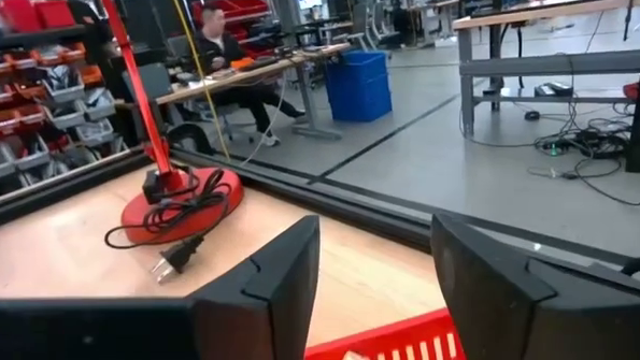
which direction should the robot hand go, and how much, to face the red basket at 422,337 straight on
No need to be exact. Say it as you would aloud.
Twenty-eight millimetres right / seventy-eight millimetres down.
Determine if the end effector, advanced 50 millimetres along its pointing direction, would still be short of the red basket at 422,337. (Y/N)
N.
